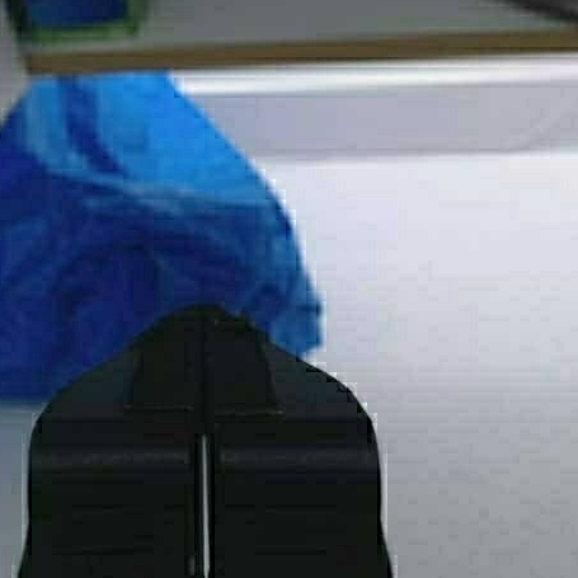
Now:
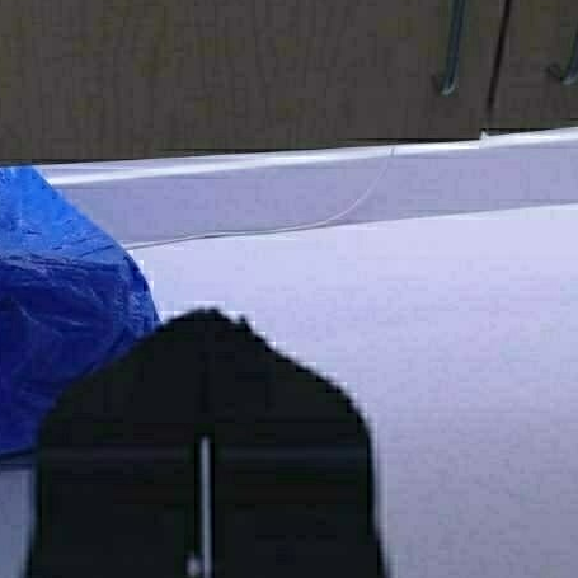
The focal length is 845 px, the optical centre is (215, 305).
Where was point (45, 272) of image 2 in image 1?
[178, 212]
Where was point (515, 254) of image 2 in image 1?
out of view
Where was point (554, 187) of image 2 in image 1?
out of view
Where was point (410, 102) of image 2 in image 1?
out of view
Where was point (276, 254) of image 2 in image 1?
[436, 179]
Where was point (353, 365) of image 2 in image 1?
[517, 320]
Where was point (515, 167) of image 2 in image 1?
out of view
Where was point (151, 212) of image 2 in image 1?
[300, 124]
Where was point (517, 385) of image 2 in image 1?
out of view
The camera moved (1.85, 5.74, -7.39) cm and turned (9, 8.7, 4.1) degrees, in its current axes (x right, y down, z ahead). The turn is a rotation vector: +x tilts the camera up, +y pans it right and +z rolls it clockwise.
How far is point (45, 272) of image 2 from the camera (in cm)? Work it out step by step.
Match in image 1: (178, 212)
Lens distortion: small
Without the rotation = (178, 212) rotated by (-9, -8.7, -4.1) degrees = (46, 352)
Parallax in y = 352 - 272 = 80 px
Pixels from centre = 352 - 305 = 47 px
Depth = (focal length · move down - pixels from centre · move ahead) / parallax = (845 · 5.74 - 47 · (-7.39)) / 80 = (4850.3 - (-347.33)) / 80 = 5197.63 / 80 = 65.0 cm
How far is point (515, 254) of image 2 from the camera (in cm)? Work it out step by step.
Match in image 1: out of view, so can't triangulate
Depth ≈ 96.3 cm
